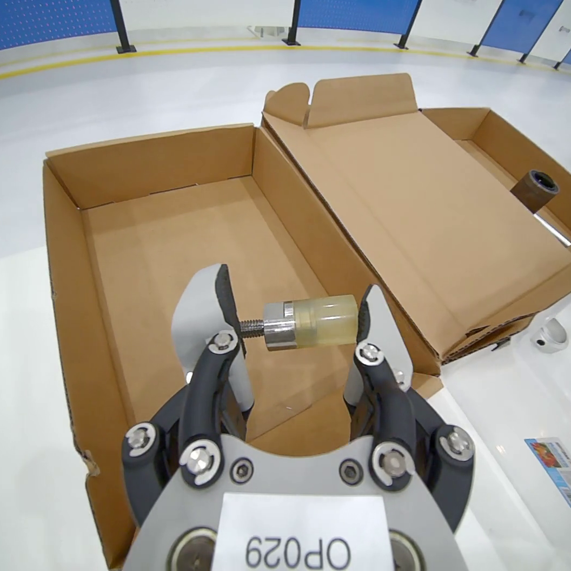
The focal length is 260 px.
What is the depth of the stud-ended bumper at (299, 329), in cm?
14.1
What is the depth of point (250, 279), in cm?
26.5
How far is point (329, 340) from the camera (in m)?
0.135
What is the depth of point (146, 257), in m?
0.255
